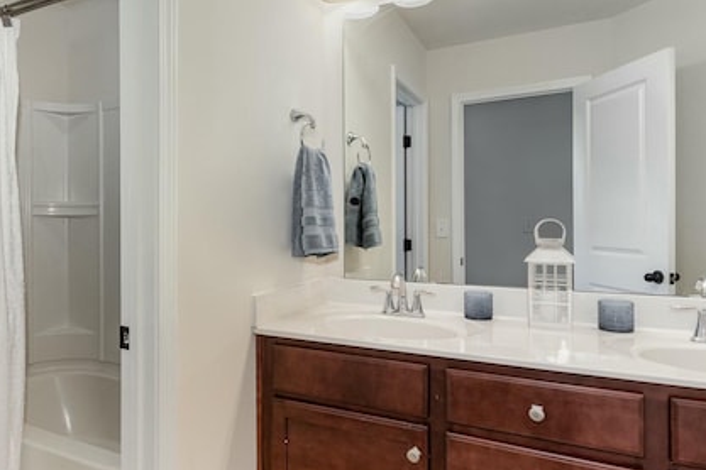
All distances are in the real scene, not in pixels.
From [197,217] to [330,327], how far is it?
2.04 feet

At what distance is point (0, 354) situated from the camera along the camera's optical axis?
5.37ft

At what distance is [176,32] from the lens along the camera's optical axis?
3.97 feet

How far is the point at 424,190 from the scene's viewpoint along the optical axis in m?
2.07

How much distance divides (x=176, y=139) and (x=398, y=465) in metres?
1.07

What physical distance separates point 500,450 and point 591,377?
284 millimetres

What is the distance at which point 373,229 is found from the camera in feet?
6.95

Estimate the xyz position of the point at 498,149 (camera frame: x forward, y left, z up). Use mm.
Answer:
(1978, -537, 328)

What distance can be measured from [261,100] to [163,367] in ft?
2.97

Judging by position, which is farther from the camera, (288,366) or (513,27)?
(513,27)

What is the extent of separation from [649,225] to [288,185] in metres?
1.19

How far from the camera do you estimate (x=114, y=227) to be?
8.35 feet

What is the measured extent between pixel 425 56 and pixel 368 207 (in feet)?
2.12

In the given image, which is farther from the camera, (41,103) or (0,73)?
(41,103)

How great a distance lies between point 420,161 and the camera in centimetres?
207

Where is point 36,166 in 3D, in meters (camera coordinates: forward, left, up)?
(2.48, 1.74, 0.38)

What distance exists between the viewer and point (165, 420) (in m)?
1.19

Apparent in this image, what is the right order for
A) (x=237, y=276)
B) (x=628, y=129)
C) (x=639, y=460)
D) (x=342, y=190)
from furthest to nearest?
(x=342, y=190), (x=628, y=129), (x=237, y=276), (x=639, y=460)

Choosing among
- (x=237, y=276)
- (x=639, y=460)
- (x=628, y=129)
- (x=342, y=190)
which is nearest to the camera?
(x=639, y=460)

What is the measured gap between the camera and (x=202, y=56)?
1315 mm

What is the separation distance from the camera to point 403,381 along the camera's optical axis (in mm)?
1405

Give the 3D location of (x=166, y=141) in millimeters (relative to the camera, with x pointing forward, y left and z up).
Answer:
(1187, 472, 238)

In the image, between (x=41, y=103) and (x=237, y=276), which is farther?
(x=41, y=103)
